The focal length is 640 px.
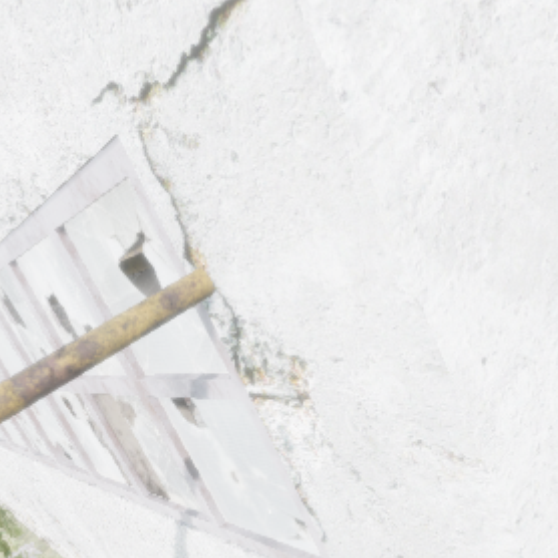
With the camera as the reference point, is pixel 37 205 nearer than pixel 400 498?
No

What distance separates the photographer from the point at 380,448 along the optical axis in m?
2.40

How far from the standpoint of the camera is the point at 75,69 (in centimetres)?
277

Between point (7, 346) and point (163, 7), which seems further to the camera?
point (7, 346)

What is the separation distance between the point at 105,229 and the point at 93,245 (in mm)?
1470

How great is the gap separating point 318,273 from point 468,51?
0.80 m

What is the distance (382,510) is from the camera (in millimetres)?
2572

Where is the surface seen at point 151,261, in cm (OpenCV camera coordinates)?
(-95, -10, 472)

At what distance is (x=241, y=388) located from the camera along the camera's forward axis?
3.05 metres

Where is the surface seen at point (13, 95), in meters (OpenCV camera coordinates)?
(-1.36, -0.90, 3.33)

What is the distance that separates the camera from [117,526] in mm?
6464

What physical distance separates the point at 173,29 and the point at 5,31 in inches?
51.3

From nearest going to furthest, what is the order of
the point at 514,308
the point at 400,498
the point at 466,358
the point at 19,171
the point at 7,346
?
the point at 466,358 < the point at 514,308 < the point at 400,498 < the point at 19,171 < the point at 7,346

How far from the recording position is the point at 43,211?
387 centimetres

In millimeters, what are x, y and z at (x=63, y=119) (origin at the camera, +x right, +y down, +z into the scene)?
(-1010, -712, 3057)

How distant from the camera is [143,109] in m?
2.54

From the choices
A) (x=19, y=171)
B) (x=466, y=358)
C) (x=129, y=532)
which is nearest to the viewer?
(x=466, y=358)

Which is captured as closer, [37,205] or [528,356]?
[528,356]

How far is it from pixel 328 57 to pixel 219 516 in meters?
3.29

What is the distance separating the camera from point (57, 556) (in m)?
11.6

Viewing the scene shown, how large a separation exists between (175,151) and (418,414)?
1311 millimetres

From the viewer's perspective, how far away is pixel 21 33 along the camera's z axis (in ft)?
9.76

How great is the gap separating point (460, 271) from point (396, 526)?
1137 millimetres
